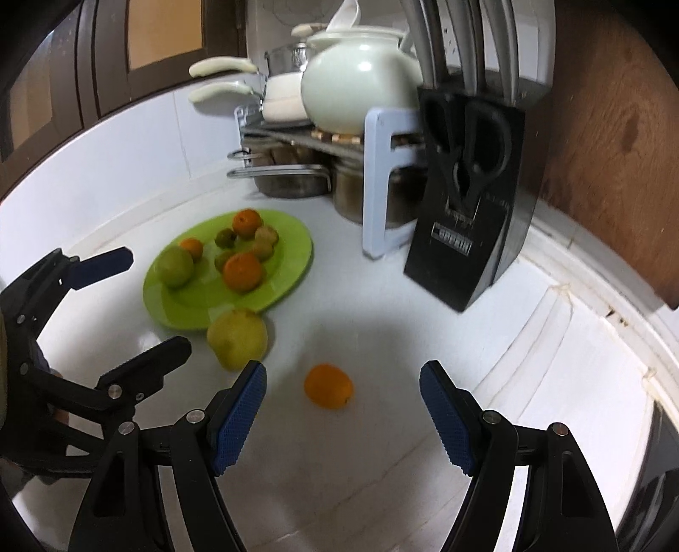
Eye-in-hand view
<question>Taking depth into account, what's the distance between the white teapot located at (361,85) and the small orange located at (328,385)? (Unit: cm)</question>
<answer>26</answer>
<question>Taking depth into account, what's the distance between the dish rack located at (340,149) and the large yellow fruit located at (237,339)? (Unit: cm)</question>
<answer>21</answer>
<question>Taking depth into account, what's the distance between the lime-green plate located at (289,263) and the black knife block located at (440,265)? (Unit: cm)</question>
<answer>16</answer>
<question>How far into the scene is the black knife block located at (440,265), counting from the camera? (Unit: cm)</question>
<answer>24</answer>
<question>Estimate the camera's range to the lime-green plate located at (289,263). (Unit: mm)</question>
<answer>283</answer>
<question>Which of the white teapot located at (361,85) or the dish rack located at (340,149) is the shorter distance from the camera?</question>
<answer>white teapot</answer>
